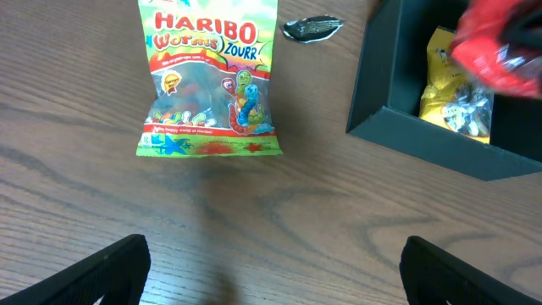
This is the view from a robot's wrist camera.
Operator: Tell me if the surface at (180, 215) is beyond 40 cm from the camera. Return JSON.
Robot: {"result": false}
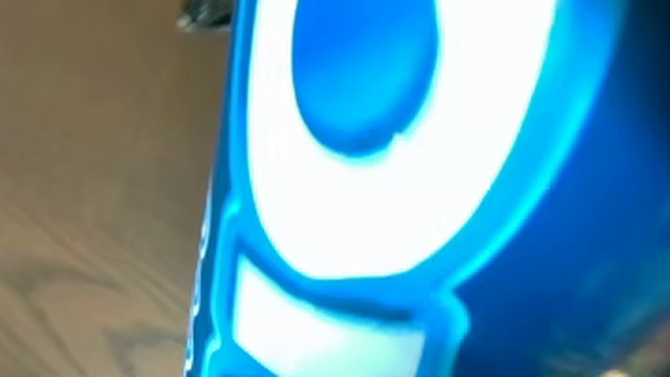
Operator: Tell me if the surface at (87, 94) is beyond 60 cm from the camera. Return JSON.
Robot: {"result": false}
